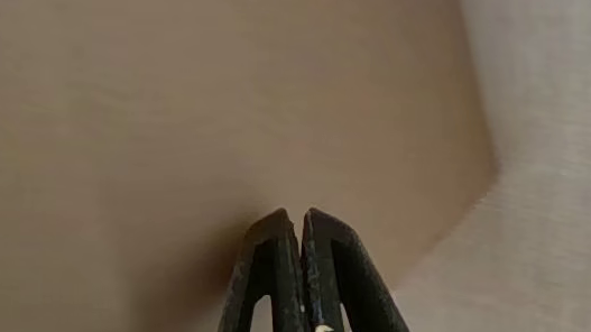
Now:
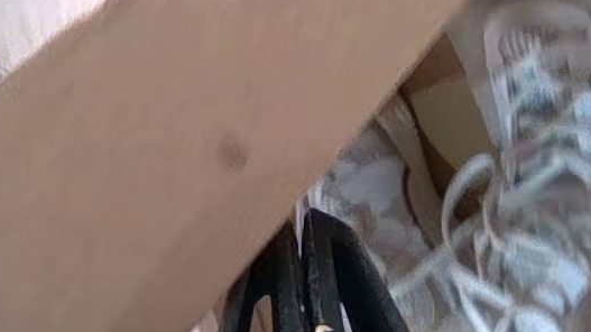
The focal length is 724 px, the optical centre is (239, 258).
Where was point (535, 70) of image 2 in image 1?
out of view
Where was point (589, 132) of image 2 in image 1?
out of view
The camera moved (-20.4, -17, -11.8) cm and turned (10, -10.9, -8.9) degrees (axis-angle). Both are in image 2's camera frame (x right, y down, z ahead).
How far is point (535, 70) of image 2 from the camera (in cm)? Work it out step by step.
Same point in image 1: out of view, so can't triangulate
Estimated depth ≈ 29.5 cm
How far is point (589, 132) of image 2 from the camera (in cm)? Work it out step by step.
Same point in image 1: out of view, so can't triangulate
Estimated depth ≈ 27.8 cm
